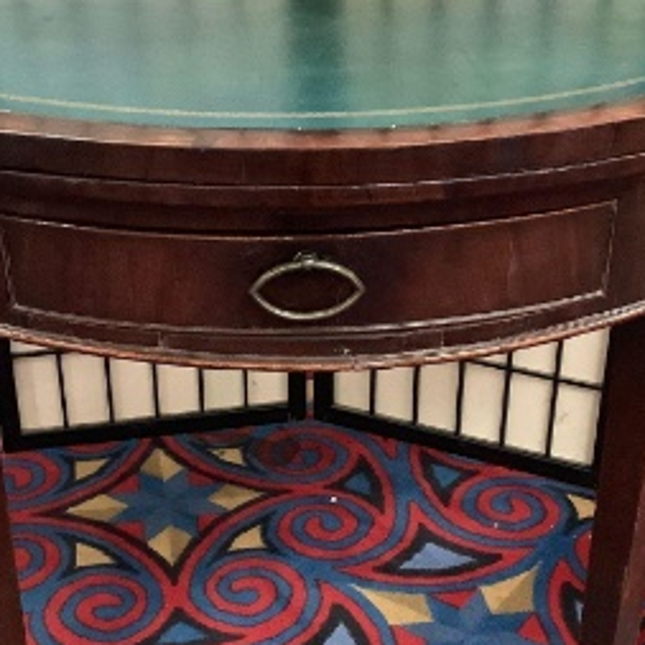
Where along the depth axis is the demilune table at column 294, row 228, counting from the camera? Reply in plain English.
Somewhere near 4.7 feet.

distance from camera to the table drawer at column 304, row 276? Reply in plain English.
I'd say 4.8 feet.

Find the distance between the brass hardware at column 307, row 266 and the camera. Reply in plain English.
Looks like 4.8 feet.

